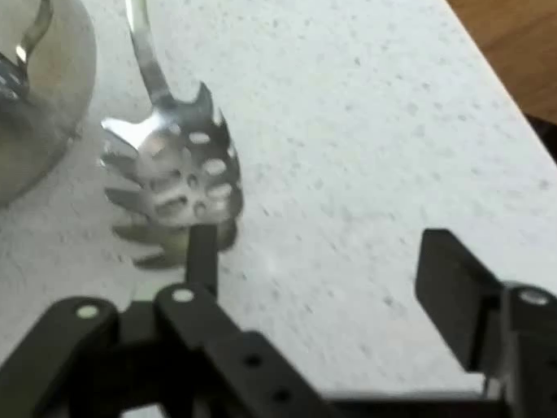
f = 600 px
Need depth of the point at x=126, y=76 from the camera. (Unit: centimetres) Number only. -> 30.6
What depth would a depth sensor at the camera report for the point at x=366, y=241 in centimetres? Number only. -> 24.5
For this image, determine the depth of the point at x=454, y=346. (Unit: centimetres) Number only. -> 14.8
